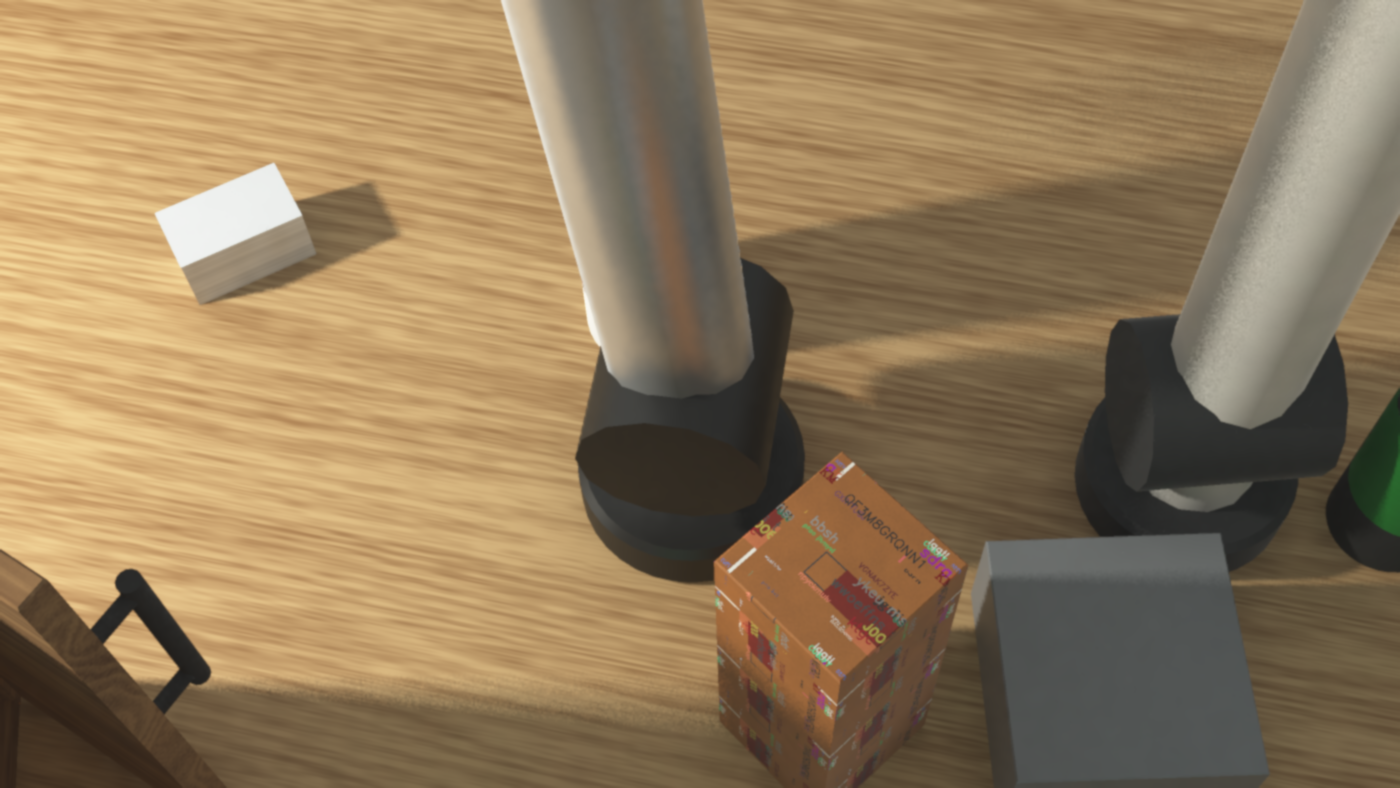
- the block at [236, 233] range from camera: 37.8 inches
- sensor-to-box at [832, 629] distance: 26.3 inches
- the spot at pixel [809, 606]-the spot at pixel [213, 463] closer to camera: The spot at pixel [809, 606]
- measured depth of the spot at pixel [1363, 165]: 24.6 inches
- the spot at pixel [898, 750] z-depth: 33.1 inches
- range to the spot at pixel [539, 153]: 40.7 inches
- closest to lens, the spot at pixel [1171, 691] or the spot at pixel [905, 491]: The spot at pixel [1171, 691]
